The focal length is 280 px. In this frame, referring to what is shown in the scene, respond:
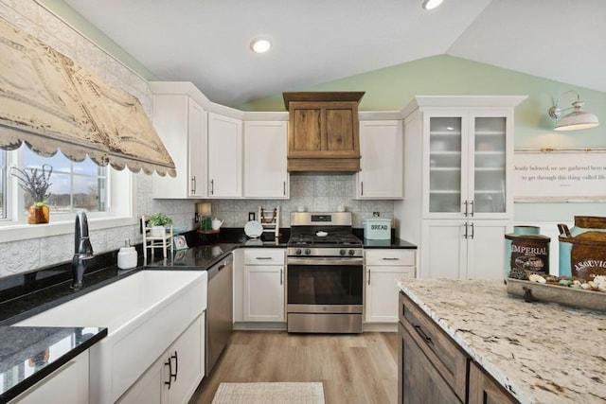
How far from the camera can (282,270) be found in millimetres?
2912

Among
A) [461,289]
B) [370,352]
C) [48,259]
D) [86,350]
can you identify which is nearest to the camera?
[86,350]

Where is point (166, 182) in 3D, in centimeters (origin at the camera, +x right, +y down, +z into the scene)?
(-123, -18, 253)

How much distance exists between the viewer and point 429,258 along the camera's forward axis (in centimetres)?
278

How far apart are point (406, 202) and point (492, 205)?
805mm

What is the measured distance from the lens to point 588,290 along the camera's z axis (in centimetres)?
97

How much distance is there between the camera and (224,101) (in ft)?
11.1

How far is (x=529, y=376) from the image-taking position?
2.10 feet

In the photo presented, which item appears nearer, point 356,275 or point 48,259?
point 48,259

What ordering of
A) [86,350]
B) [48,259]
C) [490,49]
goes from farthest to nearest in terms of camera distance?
[490,49], [48,259], [86,350]

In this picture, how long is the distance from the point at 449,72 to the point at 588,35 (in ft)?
4.01

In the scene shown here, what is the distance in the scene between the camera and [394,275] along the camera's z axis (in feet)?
9.51

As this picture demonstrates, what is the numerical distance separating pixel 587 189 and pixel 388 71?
280 cm

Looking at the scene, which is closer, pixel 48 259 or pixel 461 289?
pixel 461 289

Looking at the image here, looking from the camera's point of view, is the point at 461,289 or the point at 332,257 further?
the point at 332,257

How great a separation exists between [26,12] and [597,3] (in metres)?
4.00

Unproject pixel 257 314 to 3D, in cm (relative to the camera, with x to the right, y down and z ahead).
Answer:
(-47, 117, 292)

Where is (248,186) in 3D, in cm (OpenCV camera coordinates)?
(-62, -17, 320)

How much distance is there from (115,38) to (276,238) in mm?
2292

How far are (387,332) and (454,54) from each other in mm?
3362

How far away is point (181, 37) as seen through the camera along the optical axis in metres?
2.17

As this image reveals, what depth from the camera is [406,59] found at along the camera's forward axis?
343 cm

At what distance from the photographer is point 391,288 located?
290 cm
